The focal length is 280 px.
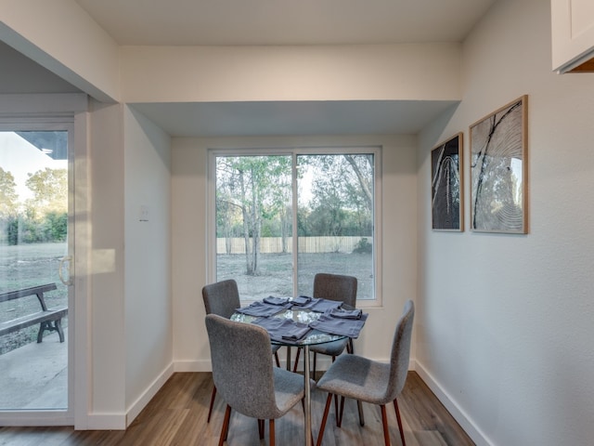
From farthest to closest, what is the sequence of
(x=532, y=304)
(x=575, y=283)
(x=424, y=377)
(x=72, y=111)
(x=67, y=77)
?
(x=424, y=377) → (x=72, y=111) → (x=67, y=77) → (x=532, y=304) → (x=575, y=283)

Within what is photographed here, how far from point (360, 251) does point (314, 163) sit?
1.01 m

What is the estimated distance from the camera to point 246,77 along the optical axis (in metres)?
1.98

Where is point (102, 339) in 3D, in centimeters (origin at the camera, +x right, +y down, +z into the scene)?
(-135, 81, 194)

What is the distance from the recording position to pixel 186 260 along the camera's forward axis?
8.98 ft

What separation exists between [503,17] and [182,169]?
263 cm

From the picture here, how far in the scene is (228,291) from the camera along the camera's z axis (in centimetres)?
236

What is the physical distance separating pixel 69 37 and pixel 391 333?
3.24 m

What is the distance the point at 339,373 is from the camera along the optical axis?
1.73 metres

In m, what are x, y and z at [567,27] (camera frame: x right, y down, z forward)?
(0.74, -0.54, 0.77)

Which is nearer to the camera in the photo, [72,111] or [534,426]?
[534,426]

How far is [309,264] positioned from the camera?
2.84m

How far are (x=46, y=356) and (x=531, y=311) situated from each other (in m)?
3.03

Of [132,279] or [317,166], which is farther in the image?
[317,166]

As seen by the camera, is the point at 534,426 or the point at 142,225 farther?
the point at 142,225

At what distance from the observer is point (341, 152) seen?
9.18 feet

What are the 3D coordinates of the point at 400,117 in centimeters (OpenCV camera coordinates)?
(85, -86, 230)

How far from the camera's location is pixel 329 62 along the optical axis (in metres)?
1.99

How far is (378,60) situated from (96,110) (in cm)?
201

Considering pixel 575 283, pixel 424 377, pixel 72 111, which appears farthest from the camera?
pixel 424 377

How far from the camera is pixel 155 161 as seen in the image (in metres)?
2.40

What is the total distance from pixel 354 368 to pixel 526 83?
1839 mm

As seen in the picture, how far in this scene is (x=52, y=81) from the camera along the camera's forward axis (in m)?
1.94
